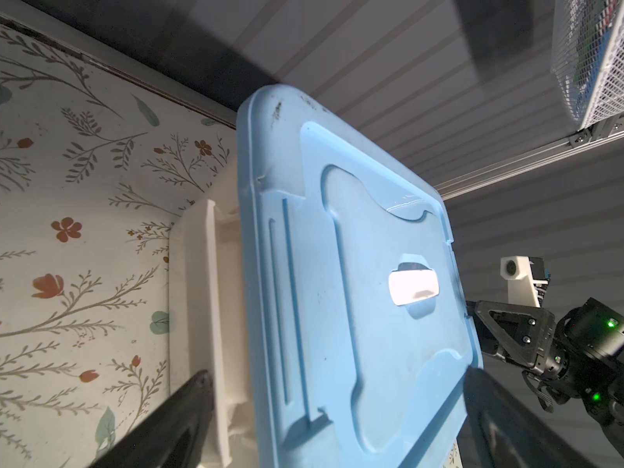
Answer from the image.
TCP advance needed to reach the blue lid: 4.0 cm
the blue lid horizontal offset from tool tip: 1.3 cm to the right
